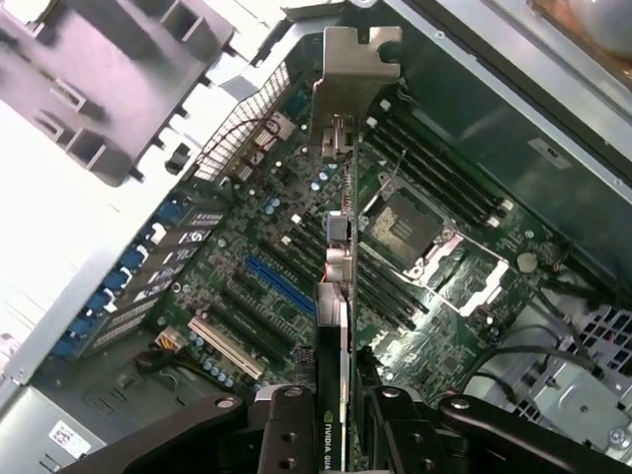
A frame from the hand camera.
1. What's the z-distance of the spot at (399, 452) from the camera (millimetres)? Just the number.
77
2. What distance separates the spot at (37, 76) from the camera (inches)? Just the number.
15.8
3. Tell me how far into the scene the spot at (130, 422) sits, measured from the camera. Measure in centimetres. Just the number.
28.0
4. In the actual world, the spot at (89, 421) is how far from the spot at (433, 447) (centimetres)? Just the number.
25.9
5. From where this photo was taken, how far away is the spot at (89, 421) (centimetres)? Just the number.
25.5
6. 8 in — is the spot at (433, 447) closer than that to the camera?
Yes.
